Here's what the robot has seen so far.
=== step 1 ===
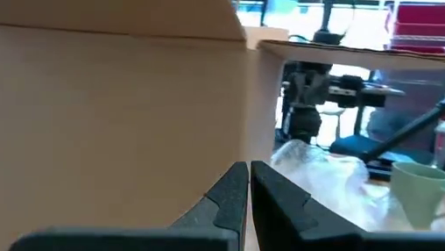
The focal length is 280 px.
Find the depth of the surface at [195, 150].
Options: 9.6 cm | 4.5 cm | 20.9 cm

20.9 cm

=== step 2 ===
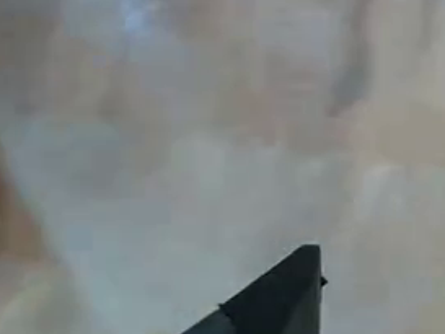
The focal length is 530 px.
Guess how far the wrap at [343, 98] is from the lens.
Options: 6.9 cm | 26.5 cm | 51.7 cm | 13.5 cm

26.5 cm

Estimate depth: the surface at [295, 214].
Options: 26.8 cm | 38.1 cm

26.8 cm

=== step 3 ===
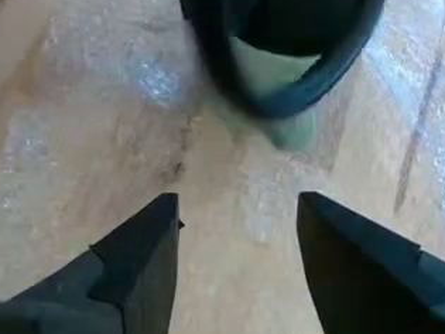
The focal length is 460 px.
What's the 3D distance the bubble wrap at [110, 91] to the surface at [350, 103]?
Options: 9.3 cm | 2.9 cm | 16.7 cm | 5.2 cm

16.7 cm

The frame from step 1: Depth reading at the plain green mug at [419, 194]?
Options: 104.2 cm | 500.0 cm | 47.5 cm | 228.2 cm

47.5 cm

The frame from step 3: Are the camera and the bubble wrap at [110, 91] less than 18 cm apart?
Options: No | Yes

No

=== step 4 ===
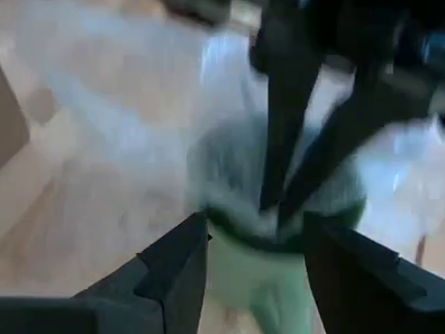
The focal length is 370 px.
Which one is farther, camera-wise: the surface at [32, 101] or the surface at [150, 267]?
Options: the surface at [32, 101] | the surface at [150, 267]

the surface at [32, 101]

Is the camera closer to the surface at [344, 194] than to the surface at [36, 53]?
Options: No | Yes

Yes

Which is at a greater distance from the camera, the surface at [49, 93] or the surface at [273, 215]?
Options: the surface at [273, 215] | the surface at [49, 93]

the surface at [49, 93]

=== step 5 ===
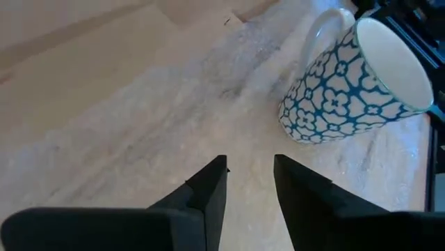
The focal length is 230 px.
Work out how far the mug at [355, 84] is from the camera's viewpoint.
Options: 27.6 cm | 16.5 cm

16.5 cm

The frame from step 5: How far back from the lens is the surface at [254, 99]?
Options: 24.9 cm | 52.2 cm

24.9 cm

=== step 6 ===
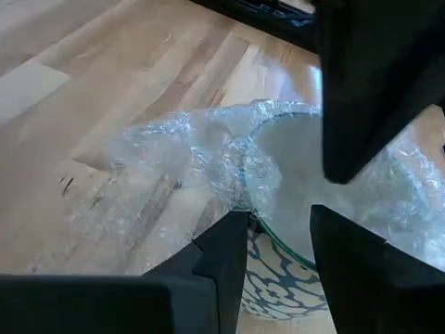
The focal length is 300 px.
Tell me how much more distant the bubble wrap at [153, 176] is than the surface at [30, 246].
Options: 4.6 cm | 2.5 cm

4.6 cm

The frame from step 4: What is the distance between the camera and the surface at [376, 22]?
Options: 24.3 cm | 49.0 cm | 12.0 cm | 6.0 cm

12.0 cm

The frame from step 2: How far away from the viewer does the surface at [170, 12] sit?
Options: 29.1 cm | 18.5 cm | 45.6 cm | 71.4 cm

29.1 cm

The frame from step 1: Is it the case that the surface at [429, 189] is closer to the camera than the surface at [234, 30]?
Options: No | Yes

No

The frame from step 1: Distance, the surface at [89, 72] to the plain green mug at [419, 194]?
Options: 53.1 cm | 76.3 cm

53.1 cm

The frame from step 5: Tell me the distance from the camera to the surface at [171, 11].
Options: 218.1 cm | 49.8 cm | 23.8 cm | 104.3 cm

23.8 cm

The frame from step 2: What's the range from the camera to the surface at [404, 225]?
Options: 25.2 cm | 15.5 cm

25.2 cm

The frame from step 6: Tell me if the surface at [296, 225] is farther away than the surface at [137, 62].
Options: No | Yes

No

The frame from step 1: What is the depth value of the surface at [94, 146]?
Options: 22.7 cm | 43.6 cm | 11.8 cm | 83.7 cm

22.7 cm

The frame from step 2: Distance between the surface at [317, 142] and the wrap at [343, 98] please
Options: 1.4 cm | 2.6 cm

2.6 cm

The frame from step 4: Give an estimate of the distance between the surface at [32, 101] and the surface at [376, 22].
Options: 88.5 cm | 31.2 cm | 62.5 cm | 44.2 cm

31.2 cm

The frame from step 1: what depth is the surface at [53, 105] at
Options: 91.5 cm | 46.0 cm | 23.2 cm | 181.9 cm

23.2 cm

